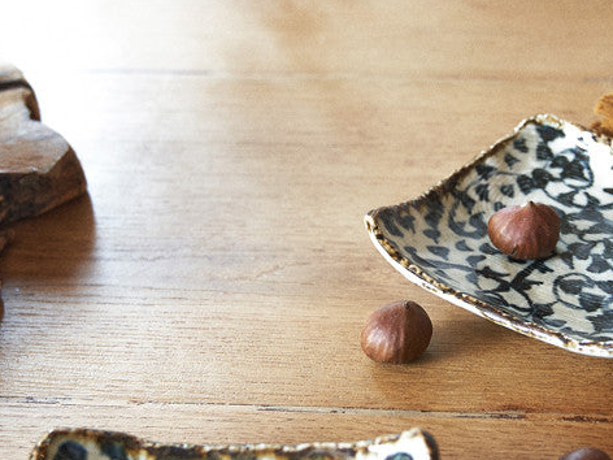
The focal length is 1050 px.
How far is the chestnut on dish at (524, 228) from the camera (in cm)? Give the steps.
Opposite edges: (487, 229), (560, 229)
Actual span ≈ 4.8 cm
Span in pixels = 560 − 487 = 73 px
Depth = focal length × actual span ÷ span in pixels = 1050 × 4.8 ÷ 73 = 69.0 cm
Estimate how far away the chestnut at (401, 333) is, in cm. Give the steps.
Opposite edges: (361, 333), (432, 333)
Actual span ≈ 4.1 cm
Span in pixels = 432 − 361 = 71 px
Depth = focal length × actual span ÷ span in pixels = 1050 × 4.1 ÷ 71 = 60.6 cm
